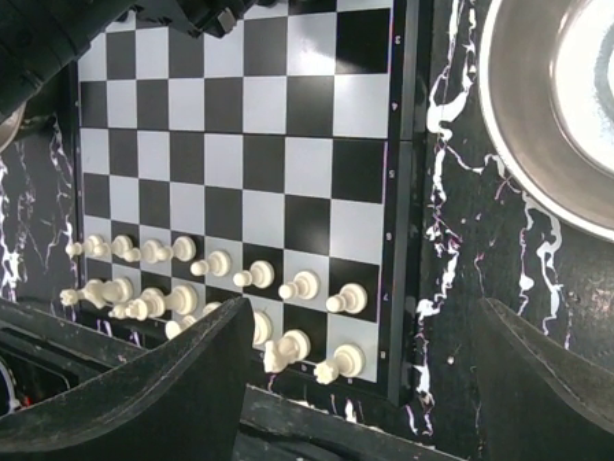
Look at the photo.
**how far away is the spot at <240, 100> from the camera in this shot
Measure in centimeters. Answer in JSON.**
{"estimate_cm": 35.0}

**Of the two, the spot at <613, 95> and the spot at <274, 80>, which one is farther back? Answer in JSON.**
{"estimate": "spot at <274, 80>"}

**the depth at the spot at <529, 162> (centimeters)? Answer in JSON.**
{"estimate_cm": 23.6}

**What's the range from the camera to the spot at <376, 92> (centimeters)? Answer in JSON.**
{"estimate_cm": 29.6}

